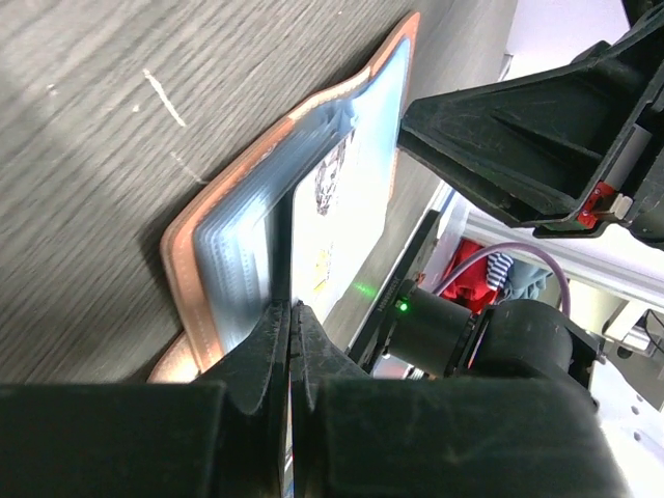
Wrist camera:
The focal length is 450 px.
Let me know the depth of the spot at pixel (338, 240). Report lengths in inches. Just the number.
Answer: 7.1
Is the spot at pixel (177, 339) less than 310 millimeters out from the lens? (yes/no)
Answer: Yes.
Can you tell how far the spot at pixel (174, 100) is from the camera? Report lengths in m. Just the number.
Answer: 0.092
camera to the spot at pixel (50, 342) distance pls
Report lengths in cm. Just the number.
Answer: 8.6
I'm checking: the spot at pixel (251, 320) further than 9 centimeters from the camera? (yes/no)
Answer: Yes.
